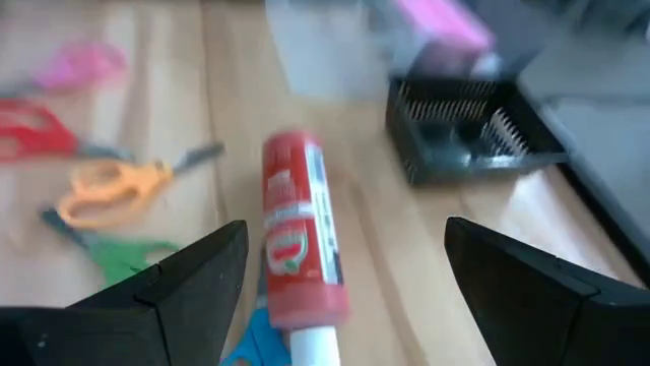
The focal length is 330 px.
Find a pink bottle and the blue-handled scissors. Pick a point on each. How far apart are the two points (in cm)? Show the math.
Pink bottle: pixel (308, 294), depth ≈ 19.0 cm
Blue-handled scissors: pixel (260, 349), depth ≈ 20.6 cm
Gap in the image plane ≈ 5.0 cm
Depth gap = 20.6 − 19.0 = 1.6 cm
Distance = √(gap in the image plane² + depth gap²) = √(5.0² + 1.6²) = 5.2 cm
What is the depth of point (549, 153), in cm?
31.1
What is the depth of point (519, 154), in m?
0.338
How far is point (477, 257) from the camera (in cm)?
9.4
